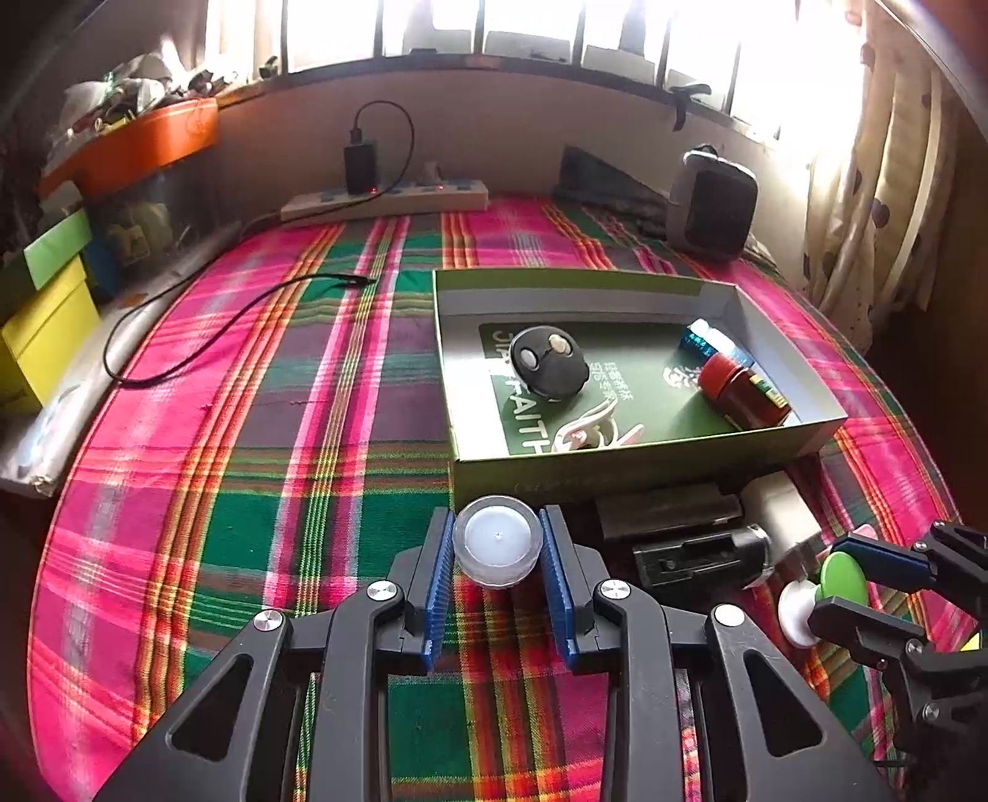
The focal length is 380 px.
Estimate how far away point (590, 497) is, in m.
0.150
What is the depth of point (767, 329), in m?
0.226
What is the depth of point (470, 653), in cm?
11.3
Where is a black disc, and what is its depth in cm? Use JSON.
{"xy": [547, 358], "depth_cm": 18.6}
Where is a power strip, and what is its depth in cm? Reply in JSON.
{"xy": [461, 193], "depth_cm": 39.3}
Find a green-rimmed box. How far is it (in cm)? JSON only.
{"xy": [629, 321], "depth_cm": 25.4}
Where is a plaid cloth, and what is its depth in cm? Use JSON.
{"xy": [276, 474], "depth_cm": 15.5}
